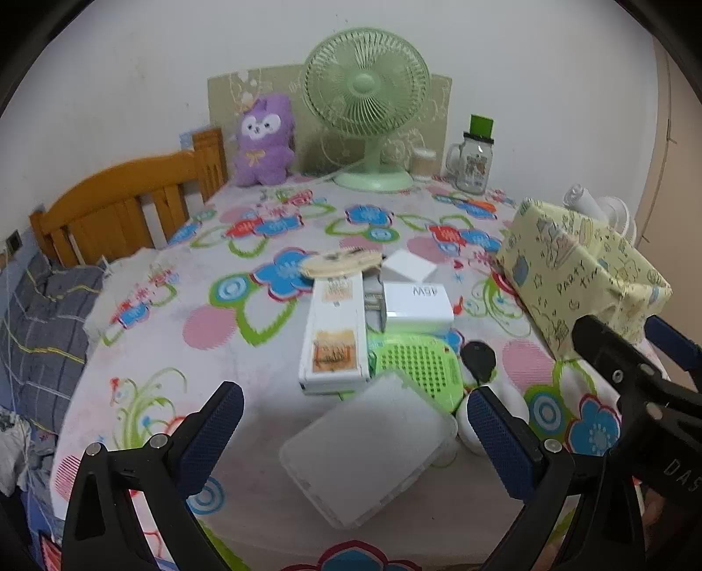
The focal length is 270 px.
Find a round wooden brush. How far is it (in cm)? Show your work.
Location: (340, 262)
Edges: (300, 270), (382, 255)
Apparent size = sqrt((382 - 300)^2 + (270 - 255)^2) = 83 px
Real size: about 8.1 cm
Depth = focal length * real size / apparent size = 270 * 8.1 / 83 = 26.3 cm
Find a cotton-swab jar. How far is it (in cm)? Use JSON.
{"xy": [423, 164], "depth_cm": 54.1}
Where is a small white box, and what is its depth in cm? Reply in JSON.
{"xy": [408, 265], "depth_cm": 25.5}
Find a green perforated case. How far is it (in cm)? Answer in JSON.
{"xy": [417, 364], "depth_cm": 19.0}
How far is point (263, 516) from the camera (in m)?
0.114
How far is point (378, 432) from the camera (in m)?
0.126
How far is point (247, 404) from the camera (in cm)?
16.9
